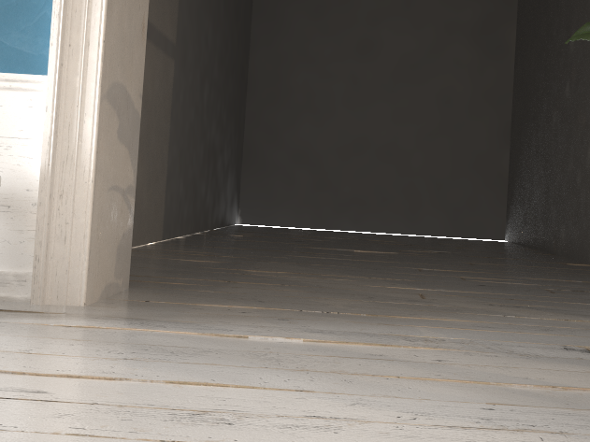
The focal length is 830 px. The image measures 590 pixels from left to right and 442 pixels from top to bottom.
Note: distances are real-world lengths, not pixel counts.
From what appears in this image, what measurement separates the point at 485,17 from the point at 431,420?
736cm

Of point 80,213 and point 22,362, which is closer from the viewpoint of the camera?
point 22,362

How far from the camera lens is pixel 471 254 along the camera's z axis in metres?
5.45

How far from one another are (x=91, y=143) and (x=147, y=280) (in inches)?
30.9

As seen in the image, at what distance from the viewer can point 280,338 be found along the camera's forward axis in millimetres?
1868

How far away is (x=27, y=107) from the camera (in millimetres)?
2226

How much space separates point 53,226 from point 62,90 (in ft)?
1.17

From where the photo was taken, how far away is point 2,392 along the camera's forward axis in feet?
4.25

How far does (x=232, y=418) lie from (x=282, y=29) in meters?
7.30

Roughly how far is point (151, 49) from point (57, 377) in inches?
127

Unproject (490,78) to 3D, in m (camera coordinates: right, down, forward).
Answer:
(1.94, -1.41, 8.03)

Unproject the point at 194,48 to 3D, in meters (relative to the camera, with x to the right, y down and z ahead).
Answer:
(-0.67, -1.15, 5.50)

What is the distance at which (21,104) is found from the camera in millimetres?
2226

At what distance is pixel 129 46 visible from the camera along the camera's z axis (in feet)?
7.93

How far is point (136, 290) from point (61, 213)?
1.57 ft

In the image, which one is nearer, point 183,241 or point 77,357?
point 77,357

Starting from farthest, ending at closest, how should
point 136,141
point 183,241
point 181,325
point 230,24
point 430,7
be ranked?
point 430,7 → point 230,24 → point 183,241 → point 136,141 → point 181,325

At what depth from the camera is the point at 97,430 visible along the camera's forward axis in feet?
3.67

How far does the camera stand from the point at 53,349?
5.36ft

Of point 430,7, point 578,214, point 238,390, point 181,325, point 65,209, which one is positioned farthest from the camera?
point 430,7

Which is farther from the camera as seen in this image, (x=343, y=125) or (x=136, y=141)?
(x=343, y=125)

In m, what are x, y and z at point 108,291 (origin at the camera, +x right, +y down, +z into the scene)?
(-0.53, 0.20, 2.41)

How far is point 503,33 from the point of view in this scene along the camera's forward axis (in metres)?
8.01
